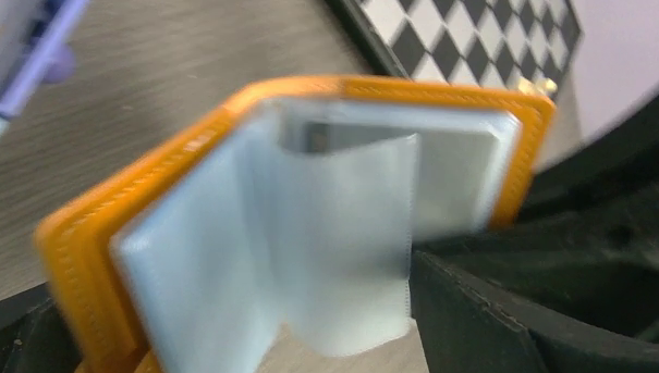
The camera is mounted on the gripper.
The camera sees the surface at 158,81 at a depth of 25.5 centimeters.
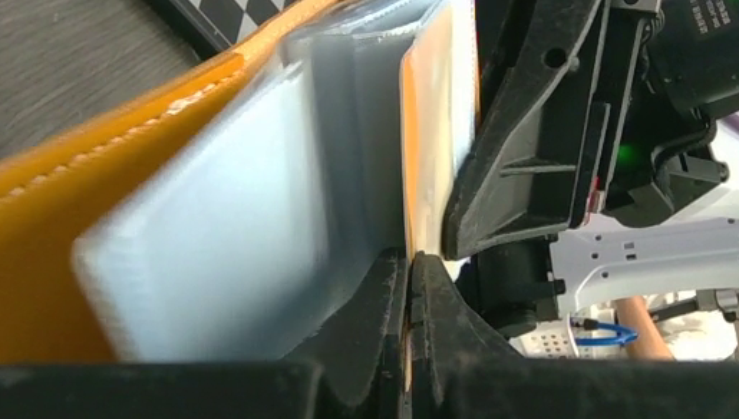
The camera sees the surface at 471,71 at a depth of 17.7 centimeters.
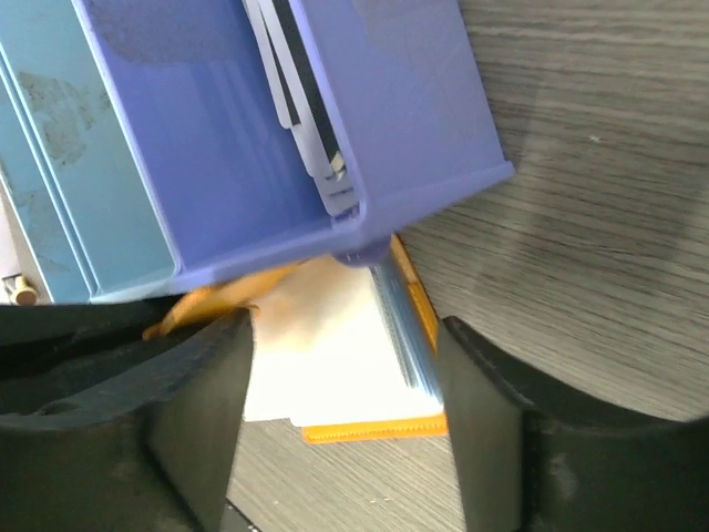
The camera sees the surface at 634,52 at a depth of 11.0 centimeters.
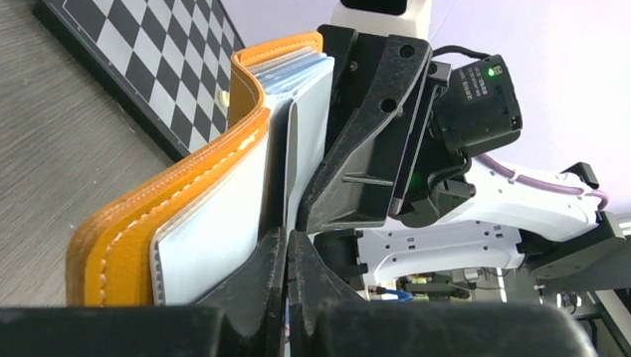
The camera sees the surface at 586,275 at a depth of 99.6 centimeters.
